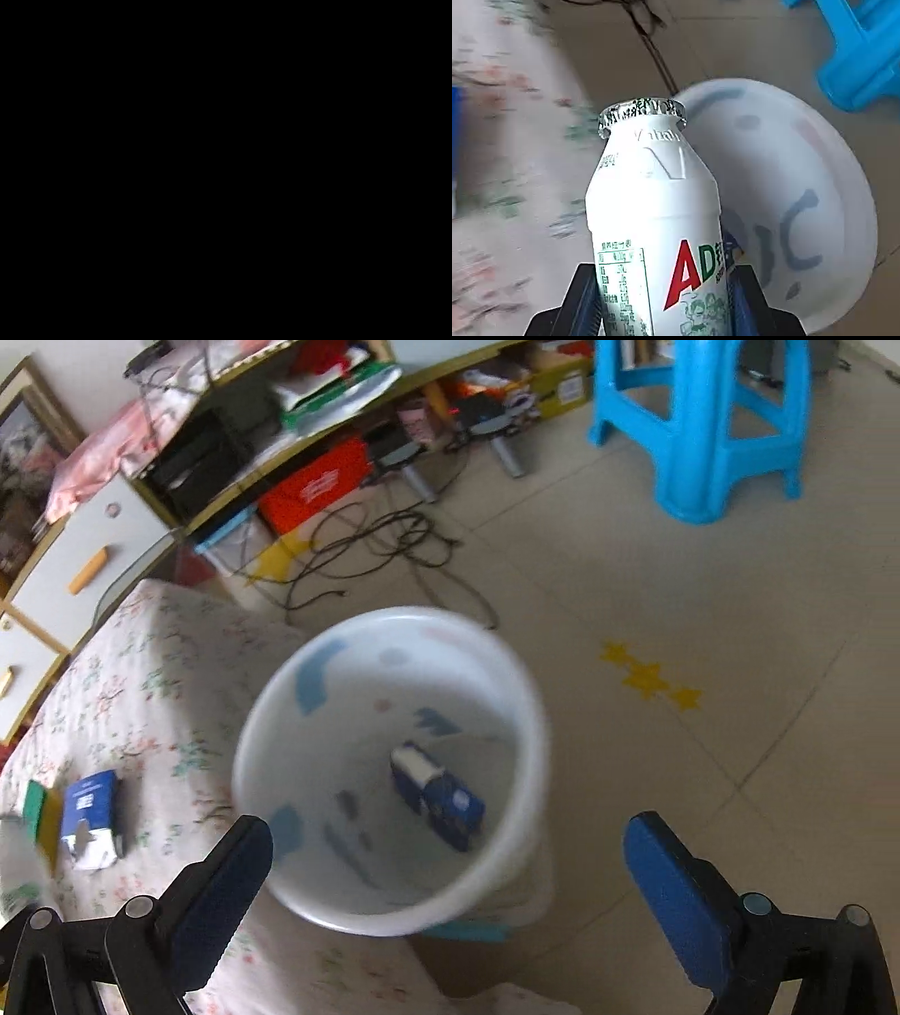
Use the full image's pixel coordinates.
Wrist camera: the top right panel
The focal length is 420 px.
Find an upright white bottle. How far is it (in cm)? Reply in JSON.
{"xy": [664, 297], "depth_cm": 9.6}
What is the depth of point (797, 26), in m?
0.975
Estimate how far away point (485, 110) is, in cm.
20.5
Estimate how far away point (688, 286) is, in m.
0.097
